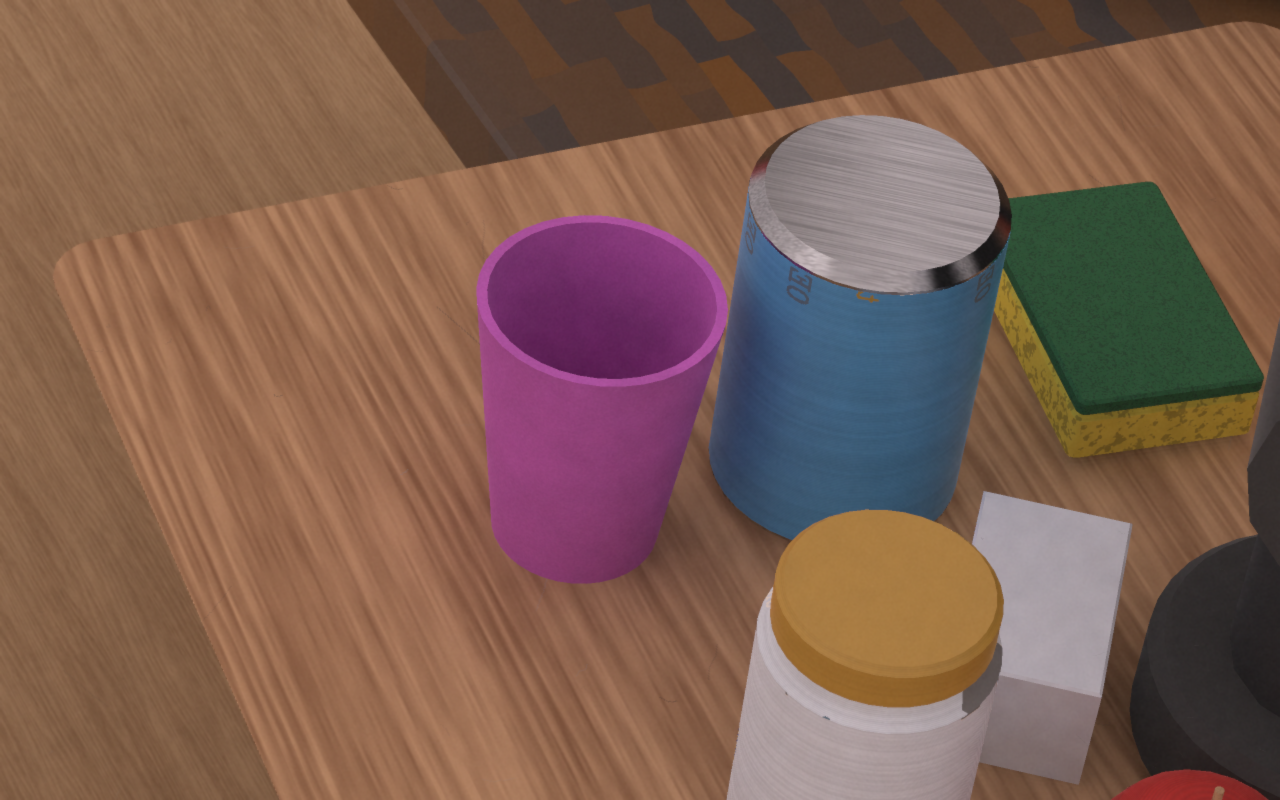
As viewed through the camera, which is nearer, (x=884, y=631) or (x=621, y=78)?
(x=884, y=631)

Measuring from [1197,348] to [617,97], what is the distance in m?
0.217

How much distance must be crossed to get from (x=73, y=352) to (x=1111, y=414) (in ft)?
4.523

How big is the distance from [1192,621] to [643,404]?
0.165 m

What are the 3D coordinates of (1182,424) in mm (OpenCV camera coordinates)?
(163, 7, 1223)

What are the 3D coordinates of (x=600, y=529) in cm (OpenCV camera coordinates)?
(-1.1, 3.6, 114.6)

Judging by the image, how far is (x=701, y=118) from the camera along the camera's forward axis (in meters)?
1.321

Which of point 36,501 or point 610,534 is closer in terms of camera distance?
point 610,534

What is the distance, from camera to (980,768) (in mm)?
1129

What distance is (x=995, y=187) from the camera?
3.736 feet

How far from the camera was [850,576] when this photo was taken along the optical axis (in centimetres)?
102.5

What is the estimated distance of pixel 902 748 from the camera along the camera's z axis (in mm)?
1020

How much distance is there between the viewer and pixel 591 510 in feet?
3.736

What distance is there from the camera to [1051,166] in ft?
4.330

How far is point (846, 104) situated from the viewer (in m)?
1.332

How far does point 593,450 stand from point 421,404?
10.8 cm

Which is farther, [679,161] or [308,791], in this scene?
[679,161]
